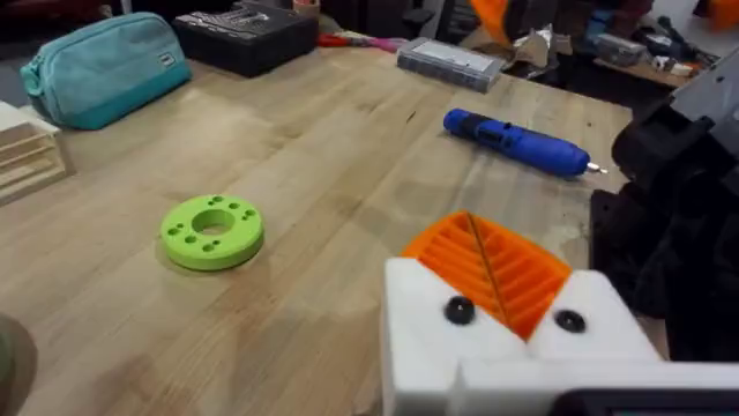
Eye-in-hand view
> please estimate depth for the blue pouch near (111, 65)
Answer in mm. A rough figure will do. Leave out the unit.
530
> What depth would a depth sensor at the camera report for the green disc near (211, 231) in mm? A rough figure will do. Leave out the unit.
402
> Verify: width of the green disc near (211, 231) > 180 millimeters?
no
